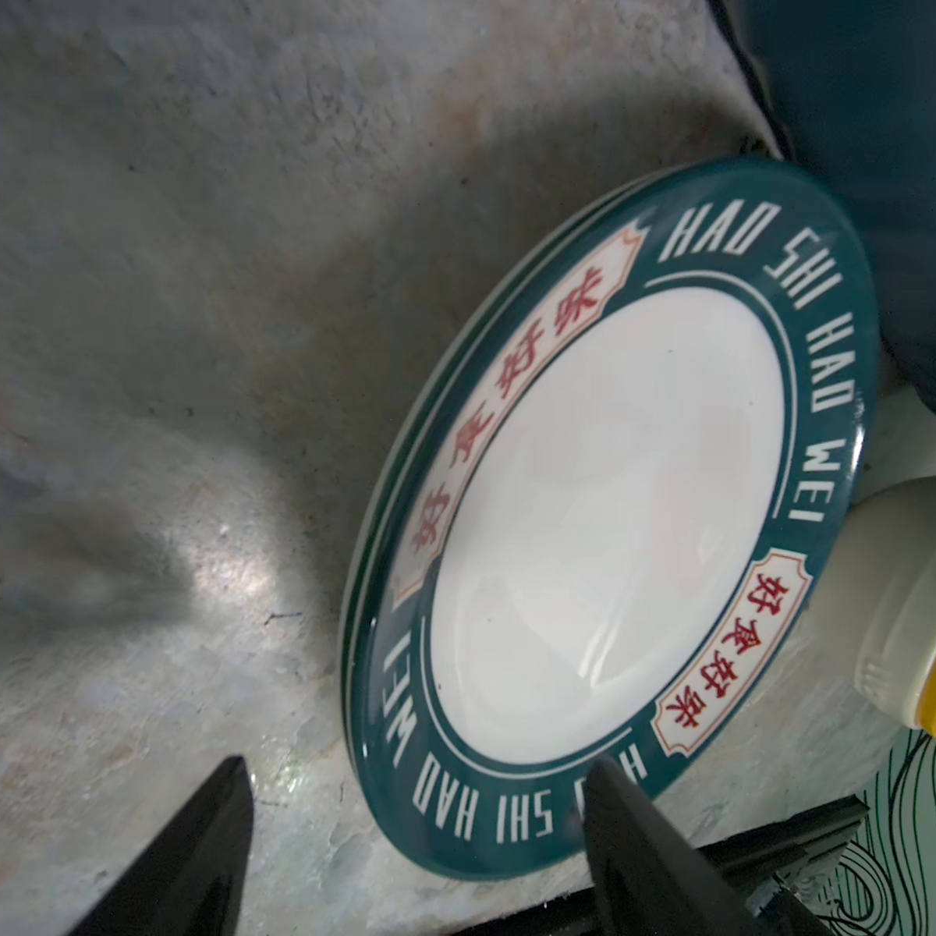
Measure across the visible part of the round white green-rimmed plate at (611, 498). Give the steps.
Real size ≈ 17.7 cm
Edge pixels: (414, 860), (792, 168)
Size in the image = √((792 − 414)² + (860 − 168)²) = 789 px
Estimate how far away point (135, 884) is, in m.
0.065
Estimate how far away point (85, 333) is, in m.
0.088
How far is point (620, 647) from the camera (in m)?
0.184
